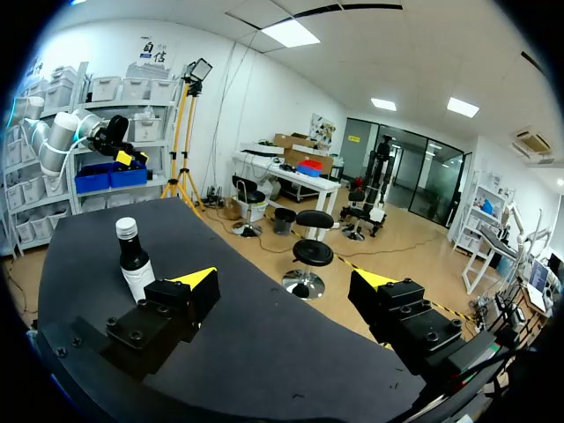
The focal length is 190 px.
Question: Please tell me whether point column 191, row 143 or point column 293, row 197 is farther from the camera. Answer in a sentence.
Answer: Depth comparison of point column 191, row 143 and point column 293, row 197: the farther is point column 293, row 197.

Question: Please tell me whether point column 390, row 72 or point column 406, row 115 is farther from the camera. Answer in a sentence.
Answer: Depth comparison of point column 390, row 72 and point column 406, row 115: the farther is point column 406, row 115.

Question: Please tell me whether point column 362, row 84 or point column 295, row 260 is farther from the camera. Answer in a sentence.
Answer: Depth comparison of point column 362, row 84 and point column 295, row 260: the farther is point column 362, row 84.

Question: Depth estimate for point column 214, row 203, please. (Unit: m) Answer in a sentence.
Answer: Measured from the camera, point column 214, row 203 is 2.62 m away.

Question: Give me the direct distance from point column 406, row 115 to point column 295, row 260. (Unit: m) Answer in a sentence.
Answer: Between point column 406, row 115 and point column 295, row 260, the distance is 4.04 m.

